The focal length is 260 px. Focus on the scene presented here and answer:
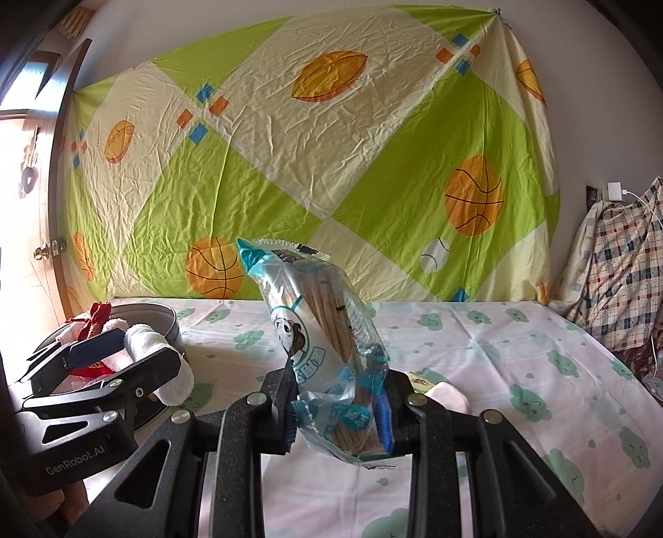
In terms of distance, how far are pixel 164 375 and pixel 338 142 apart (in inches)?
17.06

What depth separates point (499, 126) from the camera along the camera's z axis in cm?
36.0

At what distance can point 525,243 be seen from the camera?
0.41m

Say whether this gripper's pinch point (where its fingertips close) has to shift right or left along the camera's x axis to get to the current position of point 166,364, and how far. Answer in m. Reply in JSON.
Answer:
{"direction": "left", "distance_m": 0.096}

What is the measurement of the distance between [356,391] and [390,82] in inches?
20.02

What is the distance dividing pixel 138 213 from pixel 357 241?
525mm

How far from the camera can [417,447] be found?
6.1cm

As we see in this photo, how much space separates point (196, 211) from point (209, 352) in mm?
297

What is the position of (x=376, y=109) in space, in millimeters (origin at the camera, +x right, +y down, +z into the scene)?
(76, -320, 379)

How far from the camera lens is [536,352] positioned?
274 millimetres

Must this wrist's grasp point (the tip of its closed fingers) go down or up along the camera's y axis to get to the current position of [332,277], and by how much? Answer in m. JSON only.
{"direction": "up", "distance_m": 0.039}

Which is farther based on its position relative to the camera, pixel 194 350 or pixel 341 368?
pixel 194 350

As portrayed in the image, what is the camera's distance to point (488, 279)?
1.525 ft

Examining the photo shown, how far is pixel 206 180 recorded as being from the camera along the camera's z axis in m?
0.43

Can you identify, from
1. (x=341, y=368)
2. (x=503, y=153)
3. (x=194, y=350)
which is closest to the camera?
(x=341, y=368)

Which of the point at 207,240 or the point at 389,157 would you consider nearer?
the point at 389,157

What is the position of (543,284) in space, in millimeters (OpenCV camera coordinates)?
(448, 0, 411)

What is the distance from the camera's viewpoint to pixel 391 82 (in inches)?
14.06

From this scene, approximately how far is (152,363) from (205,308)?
0.43 m

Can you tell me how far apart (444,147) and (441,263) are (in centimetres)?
22.9

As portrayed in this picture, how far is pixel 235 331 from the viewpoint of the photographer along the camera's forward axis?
403 millimetres

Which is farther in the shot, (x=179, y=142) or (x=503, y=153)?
(x=179, y=142)

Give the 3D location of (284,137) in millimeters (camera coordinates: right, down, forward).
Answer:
(-92, -271, 403)

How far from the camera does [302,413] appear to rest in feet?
0.26

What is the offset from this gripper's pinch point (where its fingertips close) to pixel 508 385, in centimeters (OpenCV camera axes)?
(20.1, 7.9, 9.8)

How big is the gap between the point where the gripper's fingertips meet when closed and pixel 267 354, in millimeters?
232

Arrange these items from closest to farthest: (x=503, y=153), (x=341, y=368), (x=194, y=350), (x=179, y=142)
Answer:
(x=341, y=368) → (x=194, y=350) → (x=503, y=153) → (x=179, y=142)
